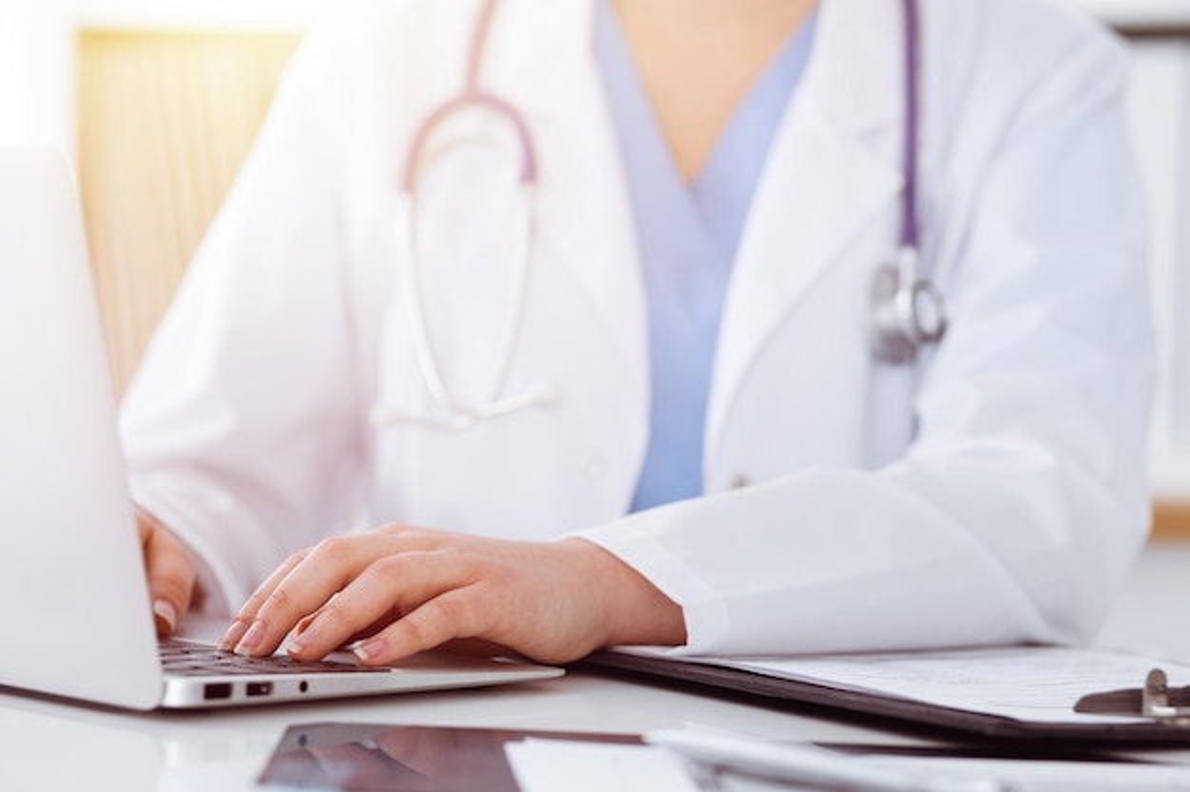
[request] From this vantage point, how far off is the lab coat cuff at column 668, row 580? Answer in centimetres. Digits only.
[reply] 117.8
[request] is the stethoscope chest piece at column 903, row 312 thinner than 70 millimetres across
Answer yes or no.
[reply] yes
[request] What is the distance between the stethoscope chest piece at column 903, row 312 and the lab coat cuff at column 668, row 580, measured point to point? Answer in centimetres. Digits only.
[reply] 48.0
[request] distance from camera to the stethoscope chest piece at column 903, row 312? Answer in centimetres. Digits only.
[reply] 160.8
